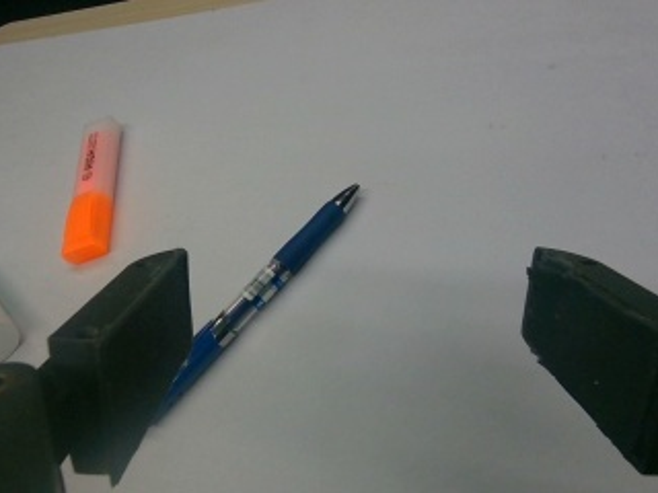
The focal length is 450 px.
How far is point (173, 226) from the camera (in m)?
0.244
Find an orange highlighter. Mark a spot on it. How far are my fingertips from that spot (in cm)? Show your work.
Where the fingertips would meet: pixel (351, 271), depth ≈ 11.2 cm
Orange highlighter: pixel (91, 210), depth ≈ 25.3 cm
Forward = object depth − fingertip depth = 25.3 − 11.2 = 14.1 cm
Right of the fingertips ≈ -13.6 cm
Down from the fingertips ≈ -2.6 cm
Distance = √(forward² + right² + down²) = √(14.1² + (-13.6)² + (-2.6)²) = 19.8 cm
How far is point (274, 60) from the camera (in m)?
0.309
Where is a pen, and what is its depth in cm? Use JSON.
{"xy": [212, 339], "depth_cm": 18.5}
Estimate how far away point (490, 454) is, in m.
0.141
